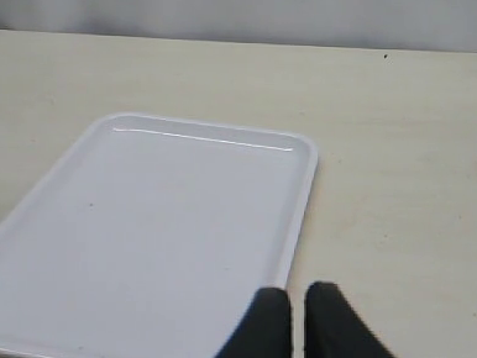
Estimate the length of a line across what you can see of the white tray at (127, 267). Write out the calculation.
True span ≈ 19.5 cm
Edge pixels: (7, 219), (288, 270)
Span in the image = √((288 - 7)² + (270 - 219)²) = 286 px
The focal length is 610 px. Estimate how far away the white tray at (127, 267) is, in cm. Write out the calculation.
Distance from the camera = focal length · true span / span in the image = 610 · 19.5 / 286 = 41.6 cm
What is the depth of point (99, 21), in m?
0.707
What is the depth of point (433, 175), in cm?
48.3
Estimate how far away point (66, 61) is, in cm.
64.6
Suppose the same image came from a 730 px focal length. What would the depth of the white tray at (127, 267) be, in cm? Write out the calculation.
Distance from the camera = focal length · true span / span in the image = 730 · 19.5 / 286 = 49.8 cm
